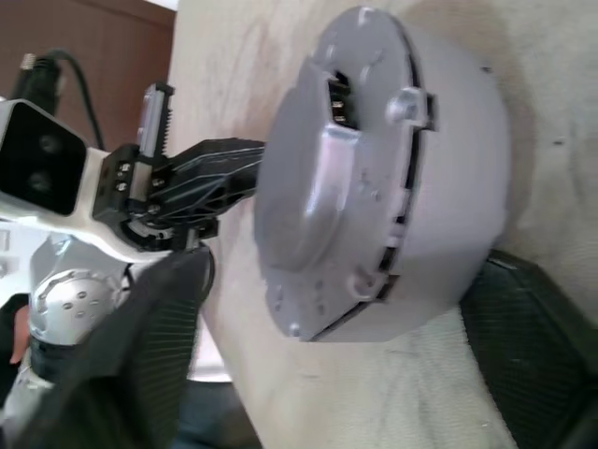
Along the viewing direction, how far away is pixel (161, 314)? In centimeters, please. 6.8 cm
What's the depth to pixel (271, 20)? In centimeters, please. 25.0 cm
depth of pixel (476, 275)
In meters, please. 0.083 m
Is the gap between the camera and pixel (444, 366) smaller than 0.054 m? nope
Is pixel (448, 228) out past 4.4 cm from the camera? yep
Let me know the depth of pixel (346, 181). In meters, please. 0.086 m
